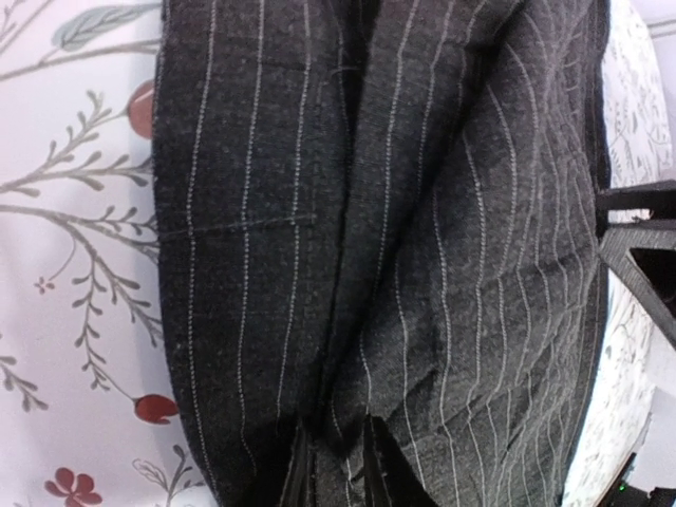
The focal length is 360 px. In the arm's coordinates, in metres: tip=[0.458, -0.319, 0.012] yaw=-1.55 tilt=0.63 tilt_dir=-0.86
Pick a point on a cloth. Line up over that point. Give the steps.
Cloth: at (378, 169)
Where the gripper would land: (328, 424)
Error right in the image ~ 0.017 m
Error up in the image ~ 0.075 m
Image right, in the arm's axes = (cos(yaw), sin(yaw)) = (cos(-1.55), sin(-1.55)) = (0.021, -1.000)
Image up, in the arm's axes = (-sin(yaw), cos(yaw)) = (1.000, 0.021)
Move = error right * image right + error up * image up = 0.017 * (0.021, -1.000) + 0.075 * (1.000, 0.021) = (0.075, -0.015) m
Goal = tip + move = (0.458, -0.319) + (0.075, -0.015) = (0.533, -0.334) m
Distance to move = sqrt(0.075**2 + (-0.015)**2) = 0.076 m
Lined up before moving (within 0.02 m)? 0.076 >= 0.02, so no
